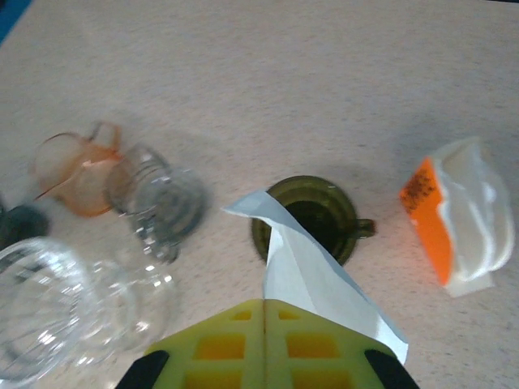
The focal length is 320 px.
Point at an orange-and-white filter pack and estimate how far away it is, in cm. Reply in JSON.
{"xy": [458, 215], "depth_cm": 27.8}
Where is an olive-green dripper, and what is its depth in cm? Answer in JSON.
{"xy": [345, 198], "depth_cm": 31.5}
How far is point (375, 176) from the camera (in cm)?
40.2
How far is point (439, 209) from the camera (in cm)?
28.7
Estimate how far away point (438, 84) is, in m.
0.43
